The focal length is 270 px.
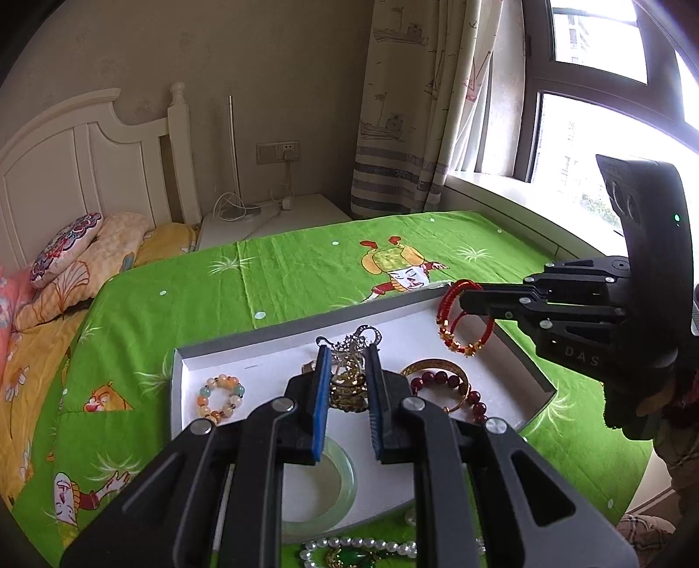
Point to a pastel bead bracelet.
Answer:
[221, 398]

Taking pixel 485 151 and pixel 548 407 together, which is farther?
pixel 485 151

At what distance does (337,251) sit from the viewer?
40.4cm

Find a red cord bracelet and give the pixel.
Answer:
(463, 323)

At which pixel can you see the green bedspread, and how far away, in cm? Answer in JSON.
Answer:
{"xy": [306, 262], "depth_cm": 37.5}

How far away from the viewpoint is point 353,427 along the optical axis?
185 millimetres

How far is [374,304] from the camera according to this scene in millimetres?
262

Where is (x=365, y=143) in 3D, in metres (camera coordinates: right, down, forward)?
(0.056, -0.496, 0.834)

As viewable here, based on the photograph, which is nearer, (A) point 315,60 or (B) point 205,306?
(B) point 205,306

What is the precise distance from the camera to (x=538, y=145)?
0.719 metres

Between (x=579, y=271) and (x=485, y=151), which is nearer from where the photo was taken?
(x=579, y=271)

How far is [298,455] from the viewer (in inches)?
2.52

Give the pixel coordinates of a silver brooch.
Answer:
(361, 341)

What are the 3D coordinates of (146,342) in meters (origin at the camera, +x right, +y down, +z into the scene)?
(-0.228, 0.062, 0.236)

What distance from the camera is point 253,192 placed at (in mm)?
1011

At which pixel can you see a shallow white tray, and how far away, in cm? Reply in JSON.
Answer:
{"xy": [184, 363], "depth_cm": 20.2}

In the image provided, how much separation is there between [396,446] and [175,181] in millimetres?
1121

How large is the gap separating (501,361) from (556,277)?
11.4 centimetres

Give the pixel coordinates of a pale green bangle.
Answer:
(345,481)

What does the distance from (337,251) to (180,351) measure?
266mm

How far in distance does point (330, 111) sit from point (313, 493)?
1190 millimetres

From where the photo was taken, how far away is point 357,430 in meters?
0.183

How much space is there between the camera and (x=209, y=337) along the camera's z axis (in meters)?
0.253
